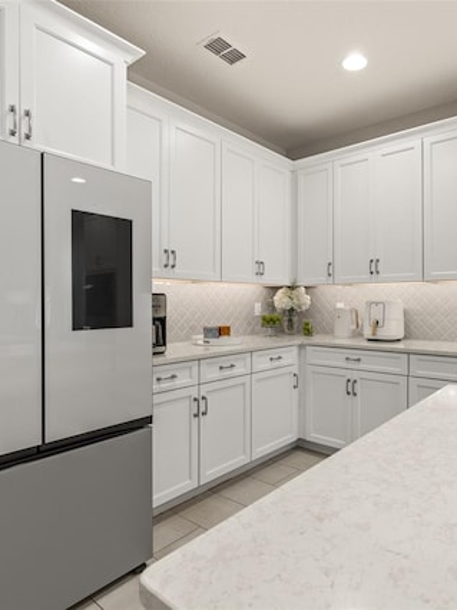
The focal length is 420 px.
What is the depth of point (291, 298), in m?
3.727
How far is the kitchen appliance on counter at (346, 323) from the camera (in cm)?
358.0
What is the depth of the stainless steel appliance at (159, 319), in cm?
258.4
